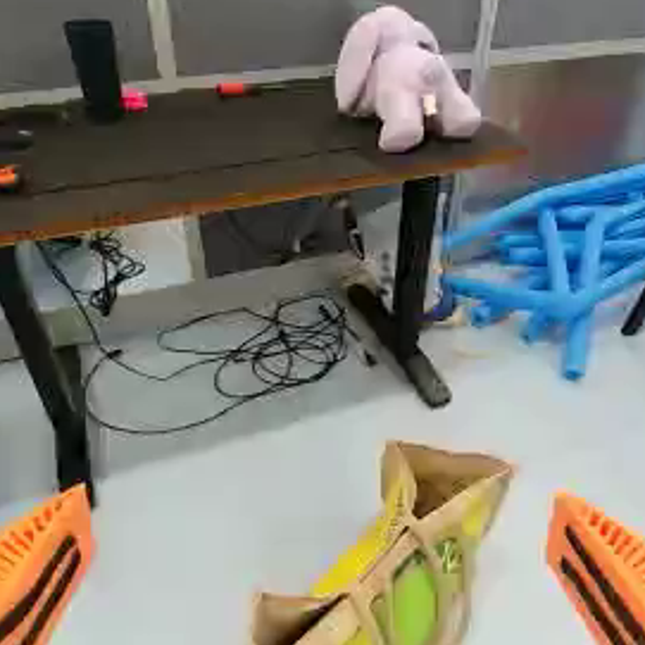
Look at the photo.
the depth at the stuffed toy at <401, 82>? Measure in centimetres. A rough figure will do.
approx. 98 centimetres
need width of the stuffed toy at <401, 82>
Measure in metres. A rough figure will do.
approx. 0.21 metres
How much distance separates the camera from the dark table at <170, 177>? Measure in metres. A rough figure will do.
approx. 0.91 metres
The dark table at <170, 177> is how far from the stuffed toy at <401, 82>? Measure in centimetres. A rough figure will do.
approx. 43 centimetres
